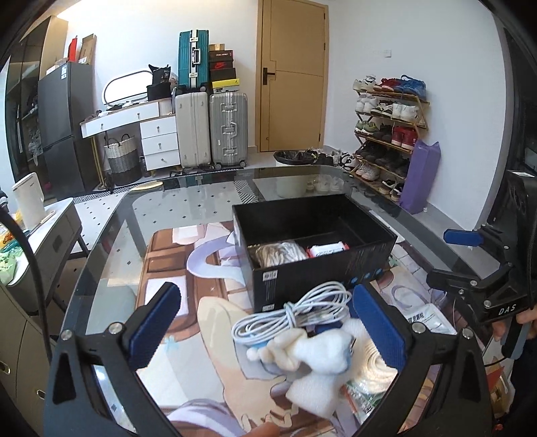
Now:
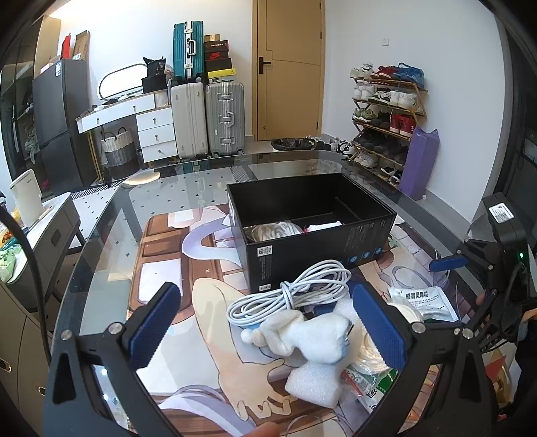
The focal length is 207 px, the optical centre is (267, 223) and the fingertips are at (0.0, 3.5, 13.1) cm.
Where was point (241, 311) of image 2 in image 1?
[246, 330]
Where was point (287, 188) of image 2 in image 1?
[290, 209]
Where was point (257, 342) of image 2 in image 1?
[265, 359]
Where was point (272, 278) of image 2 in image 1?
[276, 299]
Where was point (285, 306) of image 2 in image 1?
[289, 326]
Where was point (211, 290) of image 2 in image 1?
[216, 309]
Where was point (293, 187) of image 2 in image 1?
[297, 207]
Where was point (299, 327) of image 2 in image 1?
[304, 343]
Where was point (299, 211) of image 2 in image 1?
[303, 231]
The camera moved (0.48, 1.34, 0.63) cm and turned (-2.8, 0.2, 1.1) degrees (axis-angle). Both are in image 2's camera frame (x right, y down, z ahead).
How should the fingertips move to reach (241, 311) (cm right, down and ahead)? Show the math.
In image 1: (246, 330)
Lens distortion: too large to triangulate
Estimated depth ≈ 18.3 cm
Right of the camera ≈ -2.5 cm
Down from the camera ≈ 8.3 cm
Offset = (right, down, depth) - fingertips = (-2.5, 8.3, 18.3) - (0.0, 3.5, 13.1) = (-2.5, 4.8, 5.2) cm
Would the fingertips close on that exact spot? no
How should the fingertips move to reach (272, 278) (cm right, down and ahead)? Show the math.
In image 1: (276, 299)
Lens distortion: too large to triangulate
Estimated depth ≈ 19.6 cm
Right of the camera = (x - centre x) · depth / focal length = (272 - 267) · 19.6 / 207 = 0.5 cm
Down from the camera = (y - centre y) · depth / focal length = (278 - 223) · 19.6 / 207 = 5.2 cm
Offset = (right, down, depth) - fingertips = (0.5, 5.2, 19.6) - (0.0, 3.5, 13.1) = (0.5, 1.7, 6.5) cm
Would the fingertips close on that exact spot? no
